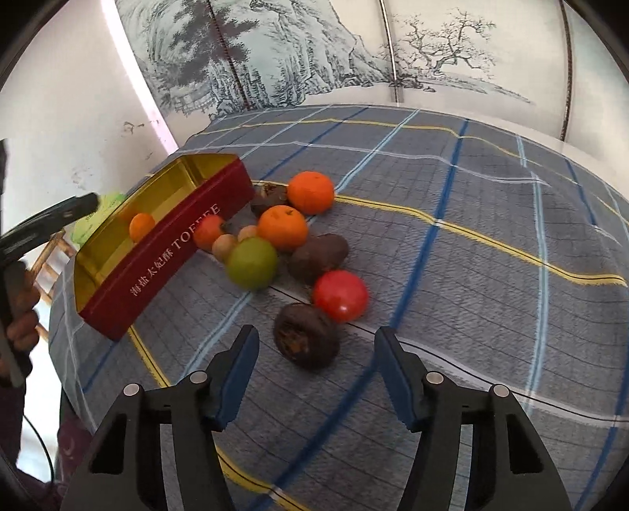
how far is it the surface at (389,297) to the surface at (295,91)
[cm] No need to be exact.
73 cm or so.

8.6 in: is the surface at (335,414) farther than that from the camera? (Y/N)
N

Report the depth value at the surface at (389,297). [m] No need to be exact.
The surface at (389,297) sits about 0.15 m away.

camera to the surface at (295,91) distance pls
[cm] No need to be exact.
That's 60 cm.

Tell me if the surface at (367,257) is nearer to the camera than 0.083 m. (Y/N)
N

